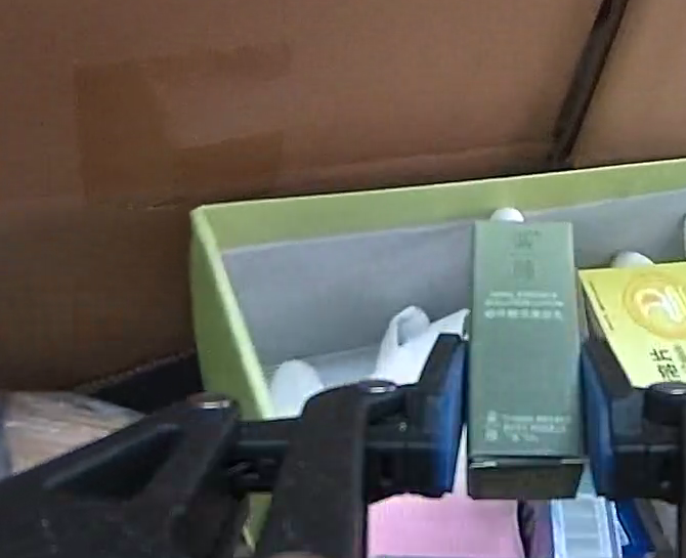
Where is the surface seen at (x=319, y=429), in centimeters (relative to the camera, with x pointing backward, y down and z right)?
(-9.4, 1.9, -0.3)

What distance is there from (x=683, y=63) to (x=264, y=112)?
0.181 metres

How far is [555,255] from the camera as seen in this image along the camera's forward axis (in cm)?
15.1

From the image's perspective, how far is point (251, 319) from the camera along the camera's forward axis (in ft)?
0.946

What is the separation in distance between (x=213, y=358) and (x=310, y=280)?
0.049m

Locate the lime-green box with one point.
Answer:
(230, 285)

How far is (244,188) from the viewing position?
269mm

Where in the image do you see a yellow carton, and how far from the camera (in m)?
(671, 336), 0.274 m

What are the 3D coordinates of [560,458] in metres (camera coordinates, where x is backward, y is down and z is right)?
(-0.118, 0.030, 0.034)

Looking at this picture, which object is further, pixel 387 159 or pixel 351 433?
pixel 387 159

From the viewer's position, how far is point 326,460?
3.42 inches

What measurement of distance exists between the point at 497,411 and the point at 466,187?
16.0 centimetres

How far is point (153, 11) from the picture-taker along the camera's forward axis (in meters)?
0.209

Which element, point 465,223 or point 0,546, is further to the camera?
point 465,223

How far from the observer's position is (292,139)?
0.857 ft

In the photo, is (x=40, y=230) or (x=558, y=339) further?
(x=40, y=230)

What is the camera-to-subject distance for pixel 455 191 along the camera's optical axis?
27.6 cm

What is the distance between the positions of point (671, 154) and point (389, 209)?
155mm

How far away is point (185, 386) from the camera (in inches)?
12.17

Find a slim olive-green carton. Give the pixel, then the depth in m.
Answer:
[522, 336], 0.138 m
